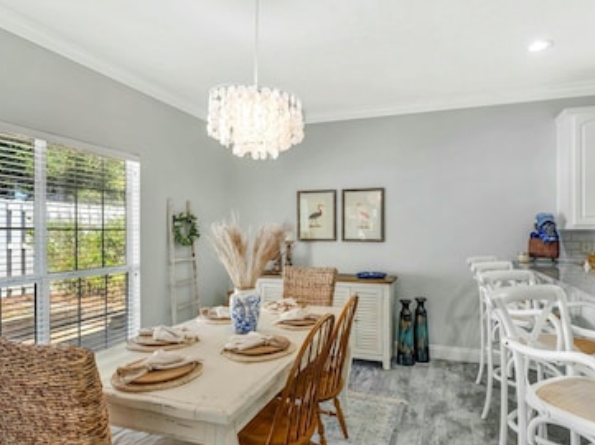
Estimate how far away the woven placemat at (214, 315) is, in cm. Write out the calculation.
Opposite edges: (198, 317), (230, 314)
True span: about 20.2 cm
Apparent span = sqrt((230 - 198)^2 + (317 - 314)^2) = 32 px
Focal length: about 390 px
Distance from the camera = focal length * true span / apparent span = 390 * 20.2 / 32 = 246.2 cm
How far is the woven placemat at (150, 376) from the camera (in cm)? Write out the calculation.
Opposite edges: (110, 381), (199, 373)
True span: about 32.7 cm
Apparent span = sqrt((199 - 110)^2 + (381 - 373)^2) = 89 px
Distance from the camera = focal length * true span / apparent span = 390 * 32.7 / 89 = 143.3 cm
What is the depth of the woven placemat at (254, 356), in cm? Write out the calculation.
Opposite edges: (223, 354), (292, 351)
True span: about 30.5 cm
Apparent span = sqrt((292 - 223)^2 + (354 - 351)^2) = 69 px
Distance from the camera = focal length * true span / apparent span = 390 * 30.5 / 69 = 172.4 cm
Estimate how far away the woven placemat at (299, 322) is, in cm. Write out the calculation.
Opposite edges: (276, 324), (318, 317)
True span: about 24.4 cm
Apparent span = sqrt((318 - 276)^2 + (324 - 317)^2) = 43 px
Distance from the camera = focal length * true span / apparent span = 390 * 24.4 / 43 = 221.3 cm
